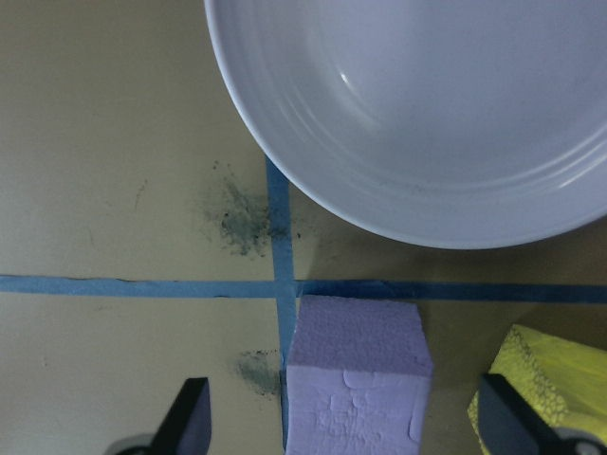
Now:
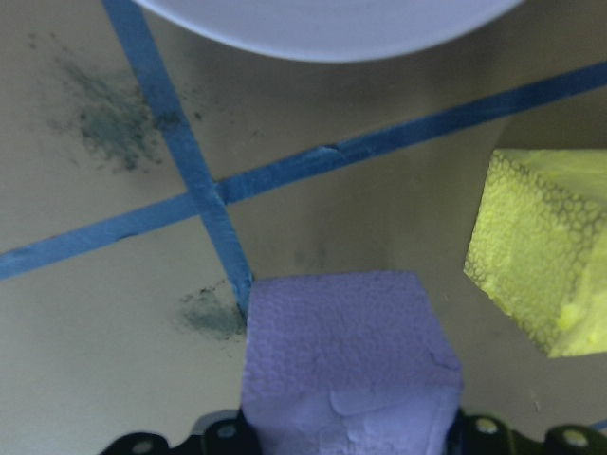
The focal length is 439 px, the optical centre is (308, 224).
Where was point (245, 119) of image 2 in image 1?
[329, 247]
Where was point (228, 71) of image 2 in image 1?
[328, 214]
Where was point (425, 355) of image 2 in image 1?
moved
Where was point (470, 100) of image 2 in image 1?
[501, 282]
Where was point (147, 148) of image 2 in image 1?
[258, 245]
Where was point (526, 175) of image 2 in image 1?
[528, 355]
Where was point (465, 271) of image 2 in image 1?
[468, 411]
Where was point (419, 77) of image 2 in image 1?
[464, 255]
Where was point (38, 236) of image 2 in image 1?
[167, 277]
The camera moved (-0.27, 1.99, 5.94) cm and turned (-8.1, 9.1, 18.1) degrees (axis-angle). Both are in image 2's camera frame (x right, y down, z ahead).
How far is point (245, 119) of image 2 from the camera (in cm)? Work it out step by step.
Same point in image 1: (329, 247)
Lens distortion: small
Corrected for the turn = (329, 247) rotated by (8.1, -9.1, -18.1) degrees = (256, 189)
Shift in y = 189 - 119 = 70 px
Pixels from centre = 189 - 224 = -35 px
Depth = (focal length · move down - pixels from centre · move ahead) / shift = (439 · 1.99 - (-35) · 5.94) / 70 = (873.61 - (-207.9)) / 70 = 1081.51 / 70 = 15.5 cm
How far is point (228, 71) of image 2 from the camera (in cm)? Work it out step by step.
Same point in image 1: (328, 214)
Lens distortion: small
Corrected for the turn = (328, 214) rotated by (8.1, -9.1, -18.1) degrees = (245, 157)
Shift in y = 157 - 71 = 86 px
Pixels from centre = 157 - 224 = -67 px
Depth = (focal length · move down - pixels from centre · move ahead) / shift = (439 · 1.99 - (-67) · 5.94) / 86 = (873.61 - (-397.98)) / 86 = 1271.59 / 86 = 14.8 cm
